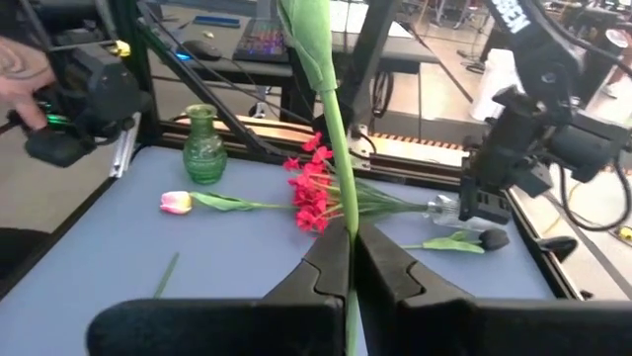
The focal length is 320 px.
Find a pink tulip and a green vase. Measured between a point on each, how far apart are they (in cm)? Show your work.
Pink tulip: pixel (176, 204), depth ≈ 49.2 cm
Green vase: pixel (204, 154), depth ≈ 53.3 cm
Gap across the image ≈ 8.5 cm
Depth gap = 53.3 - 49.2 = 4.1 cm
Straight-line distance = √(gap across the image² + depth gap²) = √(8.5² + 4.1²) = 9.4 cm
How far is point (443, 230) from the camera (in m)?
0.557
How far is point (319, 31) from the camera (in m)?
0.089
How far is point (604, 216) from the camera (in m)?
2.192
